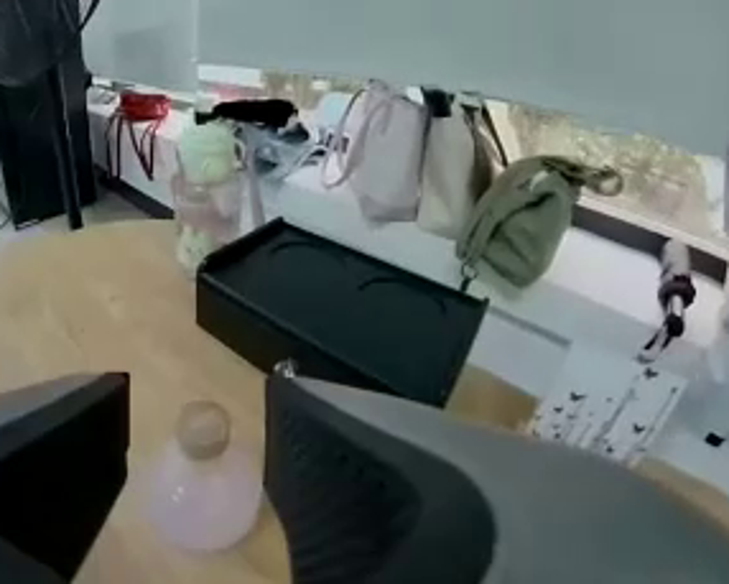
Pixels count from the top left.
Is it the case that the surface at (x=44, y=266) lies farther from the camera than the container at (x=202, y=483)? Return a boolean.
true
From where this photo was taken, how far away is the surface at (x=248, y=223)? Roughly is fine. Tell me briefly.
Somewhere near 0.43 m.
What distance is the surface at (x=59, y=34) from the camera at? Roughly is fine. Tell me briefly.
About 0.39 m.
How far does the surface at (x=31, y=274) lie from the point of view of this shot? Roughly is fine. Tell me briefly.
I'd say 0.36 m.
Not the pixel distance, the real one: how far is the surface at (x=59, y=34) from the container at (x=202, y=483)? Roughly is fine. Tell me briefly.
Somewhere around 0.68 m.
